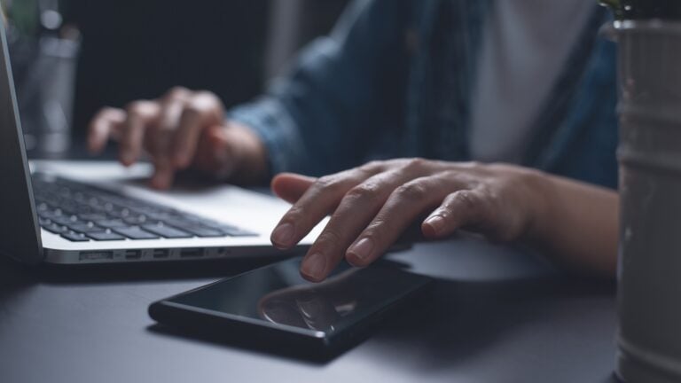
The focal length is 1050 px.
1. Could you figure out which of the laptop keyboard at (114, 215) and the smartphone at (293, 306) is farther away?
A: the laptop keyboard B: the smartphone
A
2. Whats the length of the smartphone at (293, 306)
A: 26.6 cm B: 13.6 cm
B
